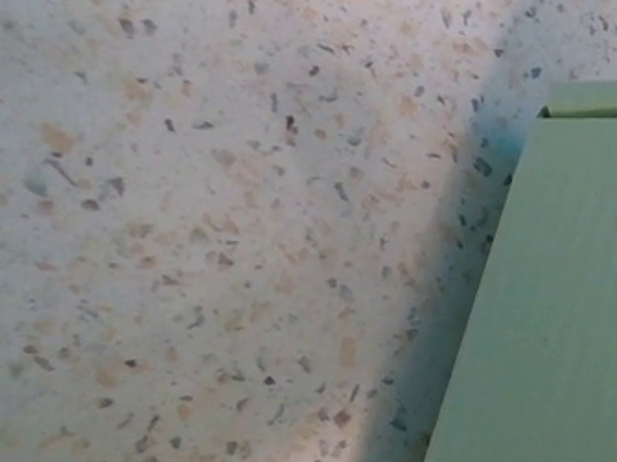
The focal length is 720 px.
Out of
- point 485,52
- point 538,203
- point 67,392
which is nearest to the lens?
point 67,392

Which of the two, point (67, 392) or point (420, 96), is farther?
point (420, 96)

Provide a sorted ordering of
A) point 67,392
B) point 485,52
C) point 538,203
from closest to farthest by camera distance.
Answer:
point 67,392
point 538,203
point 485,52

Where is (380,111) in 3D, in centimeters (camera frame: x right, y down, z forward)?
(1.3, -2.2, 13.2)

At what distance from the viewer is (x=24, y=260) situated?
0.10 m

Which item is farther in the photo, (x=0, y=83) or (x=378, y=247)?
(x=378, y=247)

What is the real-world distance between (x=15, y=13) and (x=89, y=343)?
0.145ft

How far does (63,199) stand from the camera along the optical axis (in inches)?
4.03

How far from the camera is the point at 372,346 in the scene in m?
0.13

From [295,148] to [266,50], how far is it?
0.02m

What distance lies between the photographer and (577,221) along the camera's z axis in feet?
0.40

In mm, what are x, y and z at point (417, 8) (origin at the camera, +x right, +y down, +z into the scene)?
(21, -42, 139)

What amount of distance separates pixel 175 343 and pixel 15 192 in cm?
2.9

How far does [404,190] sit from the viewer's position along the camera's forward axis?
0.13m

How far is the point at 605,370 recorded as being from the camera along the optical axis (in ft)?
0.34

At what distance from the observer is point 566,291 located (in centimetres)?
11.5

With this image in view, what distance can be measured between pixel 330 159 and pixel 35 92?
1.83 inches

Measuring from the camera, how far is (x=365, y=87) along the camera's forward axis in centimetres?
13.1

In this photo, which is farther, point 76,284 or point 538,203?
point 538,203

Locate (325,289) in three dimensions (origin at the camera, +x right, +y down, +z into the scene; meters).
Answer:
(0.003, 0.010, 0.123)

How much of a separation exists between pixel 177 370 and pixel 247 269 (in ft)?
0.06

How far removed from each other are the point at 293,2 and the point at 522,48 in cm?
5.7

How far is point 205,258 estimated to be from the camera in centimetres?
11.2
